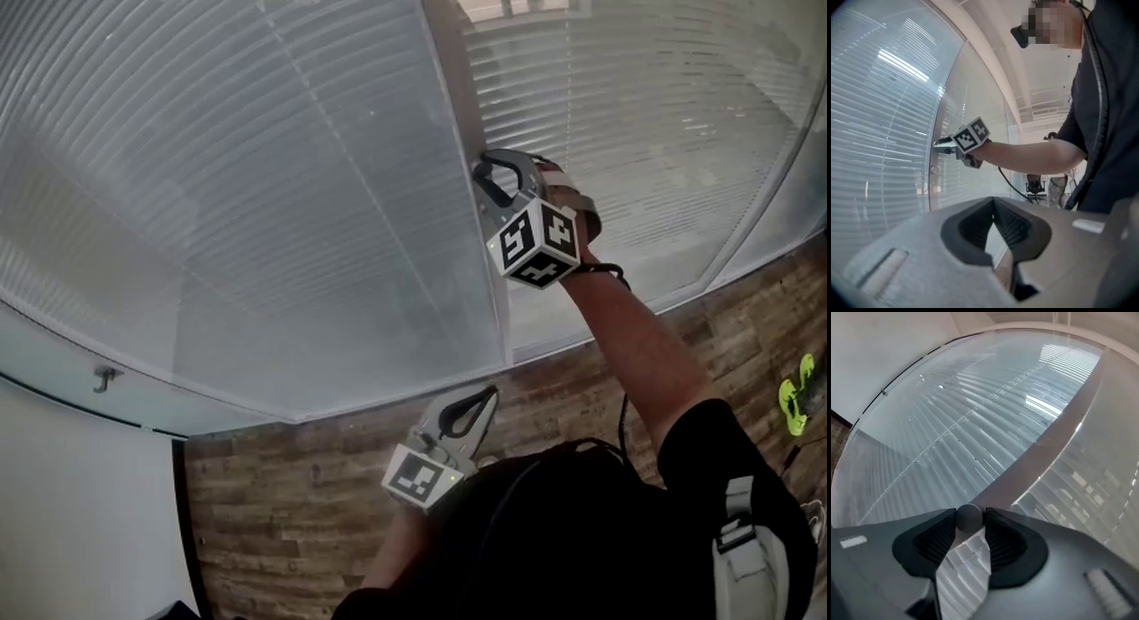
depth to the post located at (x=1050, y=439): 0.131 m
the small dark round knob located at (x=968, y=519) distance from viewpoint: 0.108 m
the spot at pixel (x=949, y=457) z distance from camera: 0.193 m
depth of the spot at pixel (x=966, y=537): 0.122 m
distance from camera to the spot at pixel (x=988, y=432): 0.195 m
